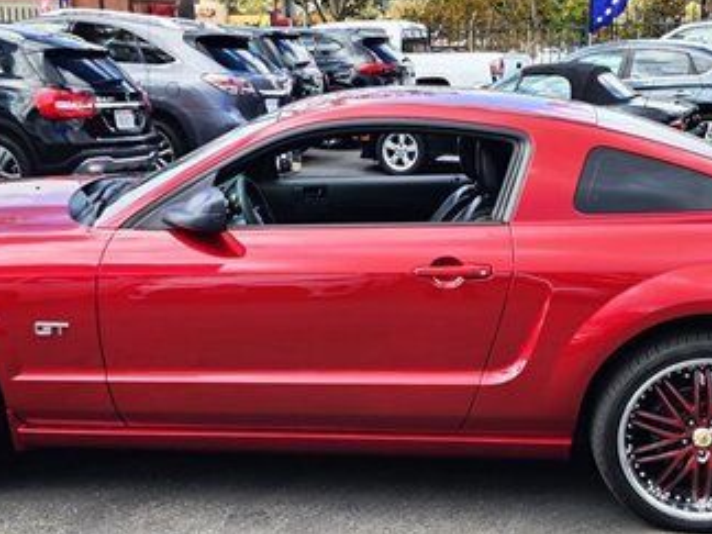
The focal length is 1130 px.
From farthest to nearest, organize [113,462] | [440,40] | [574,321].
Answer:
[440,40]
[113,462]
[574,321]

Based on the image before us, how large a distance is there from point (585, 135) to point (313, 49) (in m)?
14.9

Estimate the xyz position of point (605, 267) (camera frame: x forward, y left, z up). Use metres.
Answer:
(3.68, -0.81, 0.00)

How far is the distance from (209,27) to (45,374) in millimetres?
9066

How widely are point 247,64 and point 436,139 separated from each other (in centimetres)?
851

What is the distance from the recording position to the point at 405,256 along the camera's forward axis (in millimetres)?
3731

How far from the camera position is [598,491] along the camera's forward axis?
4.15m

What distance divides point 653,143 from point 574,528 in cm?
134

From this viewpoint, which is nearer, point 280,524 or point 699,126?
point 280,524

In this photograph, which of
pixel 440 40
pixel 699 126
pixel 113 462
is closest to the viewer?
pixel 113 462

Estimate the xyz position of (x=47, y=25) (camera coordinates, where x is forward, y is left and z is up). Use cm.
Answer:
(1297, 350, 273)

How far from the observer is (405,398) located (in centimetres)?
379

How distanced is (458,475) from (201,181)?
1.47 m

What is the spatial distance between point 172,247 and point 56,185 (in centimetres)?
96

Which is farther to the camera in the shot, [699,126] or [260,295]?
[699,126]

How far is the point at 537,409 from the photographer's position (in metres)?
3.76

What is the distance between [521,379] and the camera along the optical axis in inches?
147

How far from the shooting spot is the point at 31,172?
953 centimetres

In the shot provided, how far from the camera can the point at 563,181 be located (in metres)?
3.82

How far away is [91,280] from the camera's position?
3798 millimetres

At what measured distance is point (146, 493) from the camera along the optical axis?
13.3 feet

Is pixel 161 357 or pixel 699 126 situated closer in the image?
pixel 161 357

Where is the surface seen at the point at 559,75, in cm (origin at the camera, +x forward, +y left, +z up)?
(1190, -212, 199)
